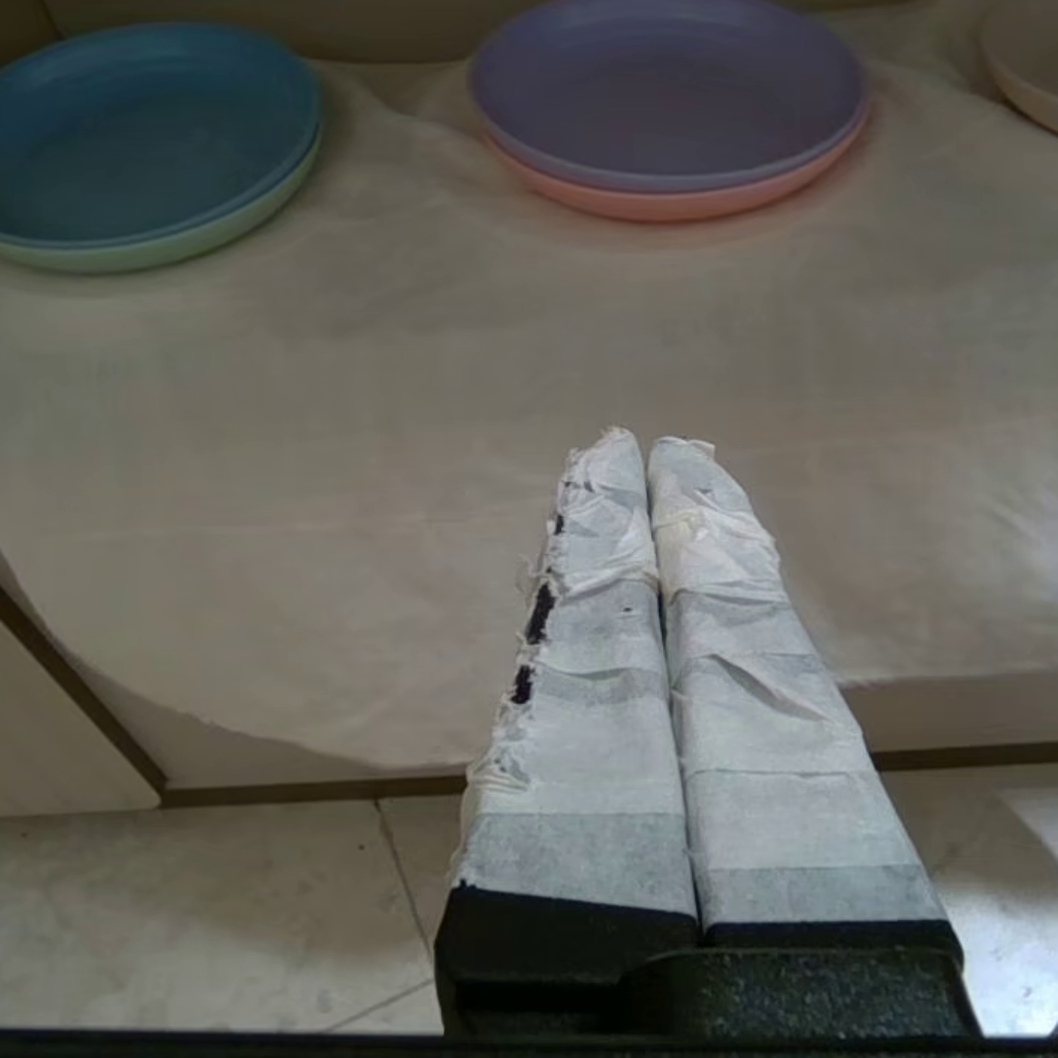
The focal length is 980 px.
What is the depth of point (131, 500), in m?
0.439
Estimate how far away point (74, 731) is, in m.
0.652
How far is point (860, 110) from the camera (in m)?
0.479
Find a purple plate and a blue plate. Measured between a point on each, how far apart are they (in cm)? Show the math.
Purple plate: at (658, 87), depth ≈ 53.0 cm
Blue plate: at (137, 129), depth ≈ 53.8 cm
Difference in the image plane ≈ 28.9 cm
Depth difference = 53.8 - 53.0 = 0.8 cm
Distance = sqrt(difference in the image plane^2 + depth difference^2) = sqrt(28.9^2 + 0.8^2) = 28.9 cm
